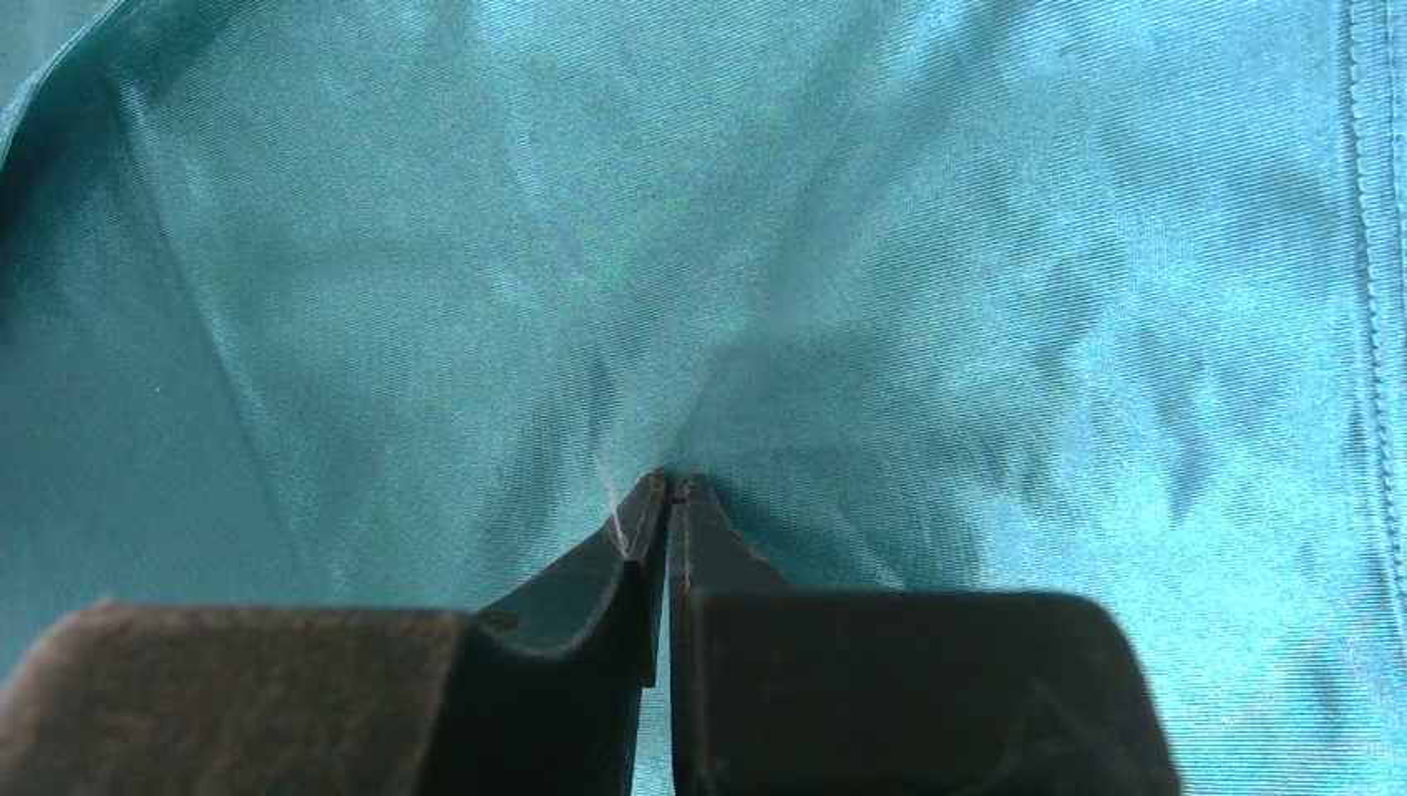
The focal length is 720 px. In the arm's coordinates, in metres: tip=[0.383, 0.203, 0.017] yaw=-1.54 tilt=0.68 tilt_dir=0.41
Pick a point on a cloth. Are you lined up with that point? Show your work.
Cloth: pixel (934, 264)
Spot straight below the gripper: (674, 482)
Offset right in the image ≈ 0.050 m
Offset up in the image ≈ 0.046 m
Image right, in the arm's axes = (cos(yaw), sin(yaw)) = (cos(-1.54), sin(-1.54)) = (0.031, -1.000)
Image up, in the arm's axes = (-sin(yaw), cos(yaw)) = (1.000, 0.031)
Move = offset right × image right + offset up × image up = 0.050 × (0.031, -1.000) + 0.046 × (1.000, 0.031) = (0.048, -0.049) m
Target = tip + move = (0.383, 0.203) + (0.048, -0.049) = (0.431, 0.154) m
Distance to move = √(0.048² + (-0.049)²) = 0.069 m
Lined up (within 0.02 m)? 0.069 ≥ 0.02, so no
